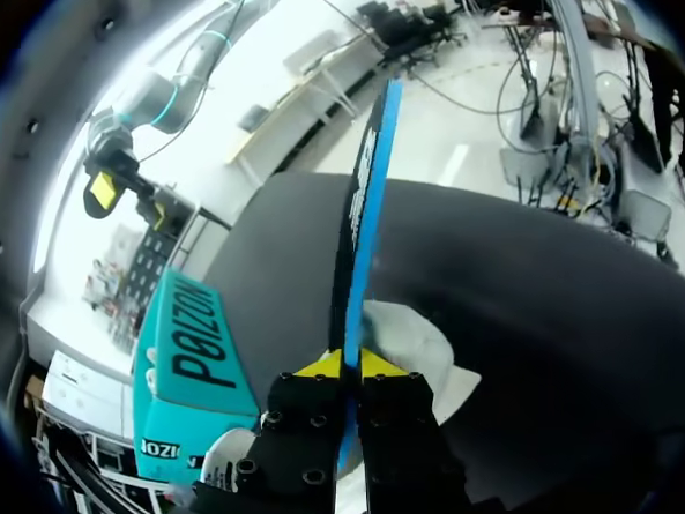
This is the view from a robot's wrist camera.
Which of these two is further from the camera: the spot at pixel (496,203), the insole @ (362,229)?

spot at pixel (496,203)

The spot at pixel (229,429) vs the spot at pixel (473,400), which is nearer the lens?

spot at pixel (473,400)

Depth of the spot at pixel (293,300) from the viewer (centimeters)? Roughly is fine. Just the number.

36

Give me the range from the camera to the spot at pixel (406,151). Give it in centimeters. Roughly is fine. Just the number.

165

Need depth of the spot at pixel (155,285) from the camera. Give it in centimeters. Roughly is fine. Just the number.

209

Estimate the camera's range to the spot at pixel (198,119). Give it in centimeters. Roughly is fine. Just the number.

208

